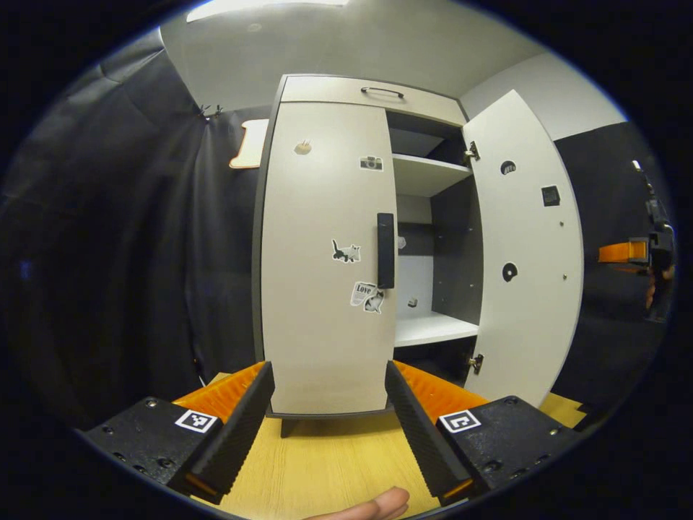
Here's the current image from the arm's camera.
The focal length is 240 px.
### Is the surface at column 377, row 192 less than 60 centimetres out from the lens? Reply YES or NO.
YES

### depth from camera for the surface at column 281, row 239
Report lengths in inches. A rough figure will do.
15 inches

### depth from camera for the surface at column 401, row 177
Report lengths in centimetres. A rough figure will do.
57 centimetres

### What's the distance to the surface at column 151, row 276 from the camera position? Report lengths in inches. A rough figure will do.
21 inches

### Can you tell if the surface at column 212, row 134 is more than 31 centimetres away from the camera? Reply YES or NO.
YES

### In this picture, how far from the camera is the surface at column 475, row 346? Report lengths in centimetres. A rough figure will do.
48 centimetres

